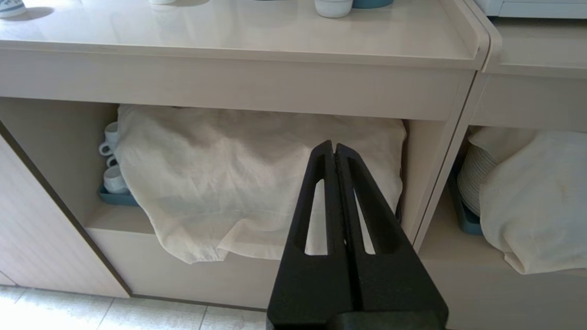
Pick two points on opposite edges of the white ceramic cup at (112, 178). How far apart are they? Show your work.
Real size ~ 7.2 cm
Edge pixels: (108, 168), (118, 193)
Size in the image = sqrt((118 - 108)**2 + (193 - 168)**2) = 27 px
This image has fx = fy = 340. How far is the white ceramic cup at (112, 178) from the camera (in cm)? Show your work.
Distance from the camera = focal length * real size / size in the image = 340 * 7.2 / 27 = 90.7 cm
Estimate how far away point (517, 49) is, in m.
0.465
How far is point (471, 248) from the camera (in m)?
0.796
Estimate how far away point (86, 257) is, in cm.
92.6
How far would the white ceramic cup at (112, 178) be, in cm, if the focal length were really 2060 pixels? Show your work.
Distance from the camera = focal length * real size / size in the image = 2060 * 7.2 / 27 = 549.3 cm
